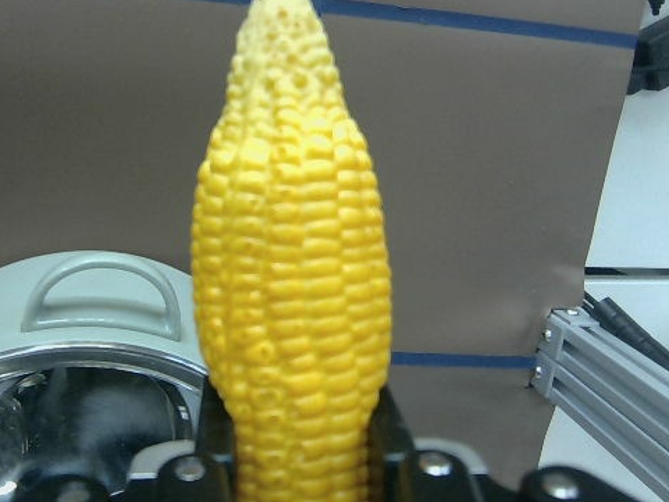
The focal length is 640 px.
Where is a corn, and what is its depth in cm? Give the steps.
Pixel: (288, 242)
Edge pixels: (192, 250), (385, 247)
Apparent span = √((385 - 192)² + (250 - 247)²) = 193 px
True span ≈ 4.1 cm
Depth = focal length · true span / apparent span = 640 · 4.1 / 193 = 13.6 cm
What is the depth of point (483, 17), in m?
0.428
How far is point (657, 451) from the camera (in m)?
0.389
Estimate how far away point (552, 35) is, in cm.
44.0
